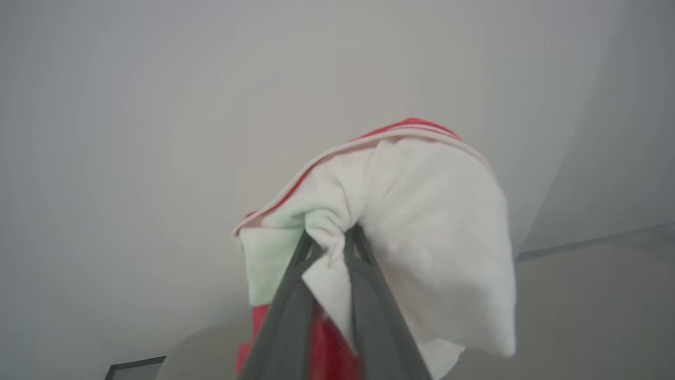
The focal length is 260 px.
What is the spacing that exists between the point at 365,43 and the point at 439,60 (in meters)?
0.143

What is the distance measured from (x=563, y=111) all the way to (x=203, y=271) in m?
0.929

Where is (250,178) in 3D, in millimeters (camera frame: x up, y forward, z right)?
(48, 517, -173)

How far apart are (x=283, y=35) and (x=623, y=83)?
77.0cm

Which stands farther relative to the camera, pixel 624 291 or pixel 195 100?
pixel 624 291

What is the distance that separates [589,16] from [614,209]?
2.237ft

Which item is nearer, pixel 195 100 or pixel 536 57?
pixel 195 100

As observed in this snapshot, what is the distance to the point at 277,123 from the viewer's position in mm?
471

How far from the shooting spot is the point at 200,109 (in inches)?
17.03

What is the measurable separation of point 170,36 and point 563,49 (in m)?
0.717

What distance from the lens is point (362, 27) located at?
415mm

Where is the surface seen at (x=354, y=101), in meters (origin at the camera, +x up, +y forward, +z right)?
(0.185, 0.477, 0.031)

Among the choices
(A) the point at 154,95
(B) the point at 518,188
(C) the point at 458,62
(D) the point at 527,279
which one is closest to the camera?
(A) the point at 154,95

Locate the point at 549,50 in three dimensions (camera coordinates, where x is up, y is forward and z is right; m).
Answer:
(0.302, 0.493, 0.422)

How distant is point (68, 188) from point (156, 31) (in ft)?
1.101

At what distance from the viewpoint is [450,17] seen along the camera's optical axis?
0.431 m

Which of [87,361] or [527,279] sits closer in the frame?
[527,279]

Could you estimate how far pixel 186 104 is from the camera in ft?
1.395

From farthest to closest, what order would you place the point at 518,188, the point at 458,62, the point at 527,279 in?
the point at 518,188 → the point at 527,279 → the point at 458,62

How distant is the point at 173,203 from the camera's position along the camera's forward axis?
514 mm

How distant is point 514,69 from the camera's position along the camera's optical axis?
50.2 centimetres

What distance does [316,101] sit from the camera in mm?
463

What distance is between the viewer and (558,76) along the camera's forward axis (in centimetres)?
52.6
